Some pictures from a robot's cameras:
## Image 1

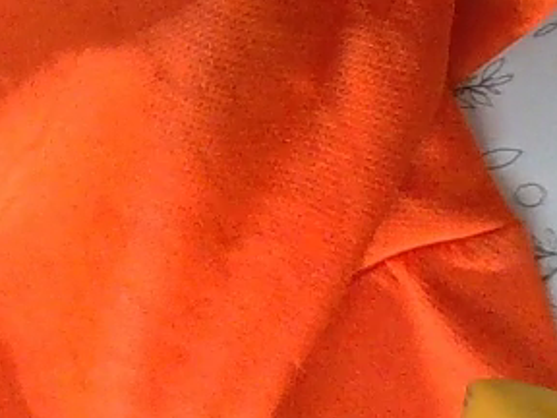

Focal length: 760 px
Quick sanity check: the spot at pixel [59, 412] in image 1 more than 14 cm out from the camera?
yes

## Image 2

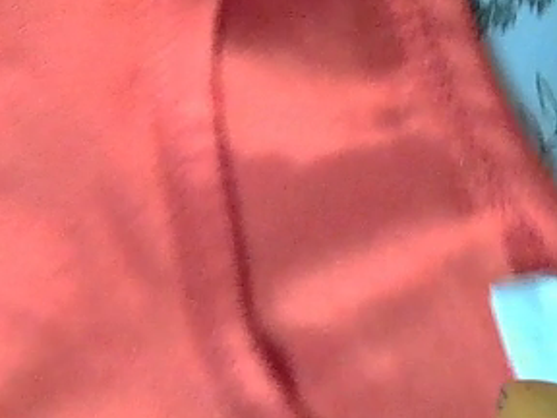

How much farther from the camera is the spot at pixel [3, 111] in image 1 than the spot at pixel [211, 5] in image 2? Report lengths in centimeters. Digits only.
6.8

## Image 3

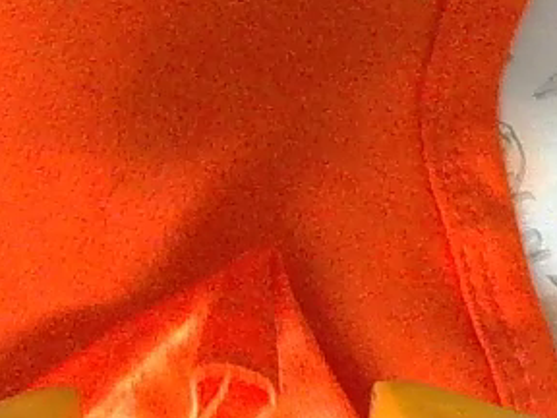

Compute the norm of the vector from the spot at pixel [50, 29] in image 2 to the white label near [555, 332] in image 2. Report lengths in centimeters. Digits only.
12.0

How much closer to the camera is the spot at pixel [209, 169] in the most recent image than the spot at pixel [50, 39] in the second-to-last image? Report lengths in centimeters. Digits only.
3.2

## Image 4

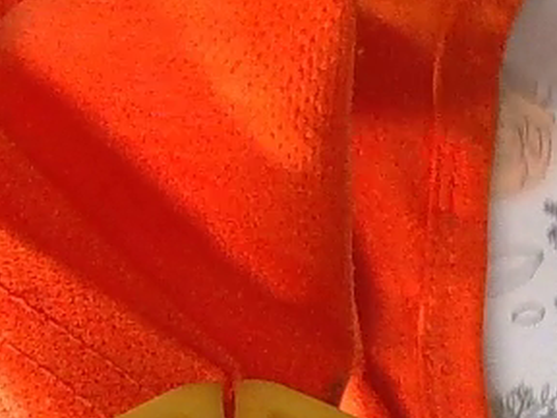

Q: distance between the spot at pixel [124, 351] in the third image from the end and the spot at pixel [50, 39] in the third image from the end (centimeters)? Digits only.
7.6

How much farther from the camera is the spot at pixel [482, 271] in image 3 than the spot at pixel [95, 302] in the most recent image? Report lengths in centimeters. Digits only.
2.1

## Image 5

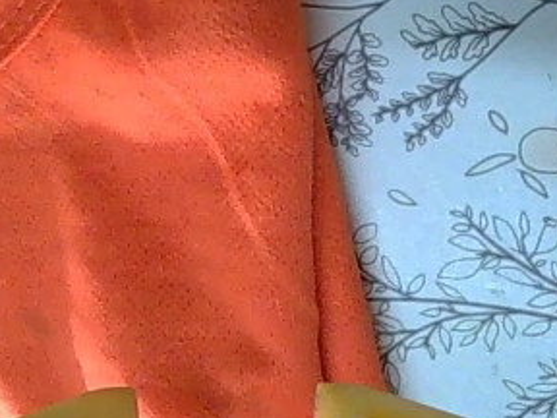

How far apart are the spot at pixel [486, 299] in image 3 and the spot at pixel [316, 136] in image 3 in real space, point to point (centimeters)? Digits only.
4.1

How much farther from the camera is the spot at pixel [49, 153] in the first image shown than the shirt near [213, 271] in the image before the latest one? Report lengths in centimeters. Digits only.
6.8

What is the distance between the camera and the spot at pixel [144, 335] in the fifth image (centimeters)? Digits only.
16.2

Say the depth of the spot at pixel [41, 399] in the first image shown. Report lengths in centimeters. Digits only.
21.9

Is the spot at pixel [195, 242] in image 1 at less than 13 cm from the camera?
no

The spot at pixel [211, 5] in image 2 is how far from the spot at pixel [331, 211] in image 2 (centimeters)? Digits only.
4.7

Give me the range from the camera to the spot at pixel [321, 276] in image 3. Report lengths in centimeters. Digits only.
13.8

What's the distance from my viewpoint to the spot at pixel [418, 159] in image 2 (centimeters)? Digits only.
13.9

